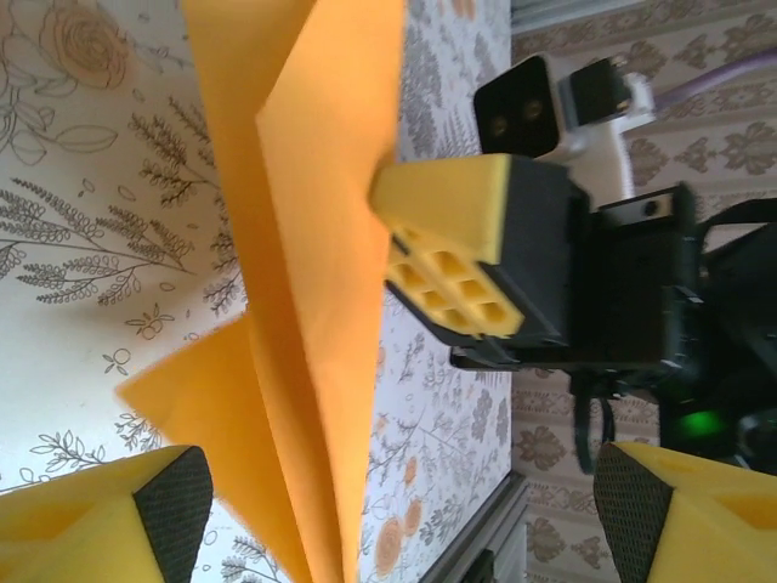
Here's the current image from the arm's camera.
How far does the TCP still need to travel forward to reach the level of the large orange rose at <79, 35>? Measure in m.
0.11 metres

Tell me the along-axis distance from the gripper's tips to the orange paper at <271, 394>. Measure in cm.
2 centimetres

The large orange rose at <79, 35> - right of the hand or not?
no

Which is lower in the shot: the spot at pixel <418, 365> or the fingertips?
the fingertips

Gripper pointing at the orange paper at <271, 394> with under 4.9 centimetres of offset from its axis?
yes

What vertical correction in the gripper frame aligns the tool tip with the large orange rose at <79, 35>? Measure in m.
up 0.08 metres

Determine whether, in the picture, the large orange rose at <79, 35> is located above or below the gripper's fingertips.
above

